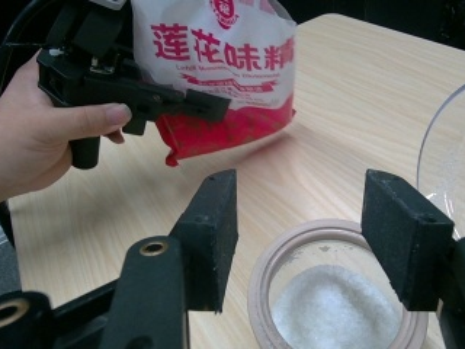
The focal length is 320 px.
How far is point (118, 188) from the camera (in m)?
0.339
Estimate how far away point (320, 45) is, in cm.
51.9
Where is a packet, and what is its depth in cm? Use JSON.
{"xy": [214, 45], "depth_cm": 23.7}
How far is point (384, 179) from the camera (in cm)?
9.4
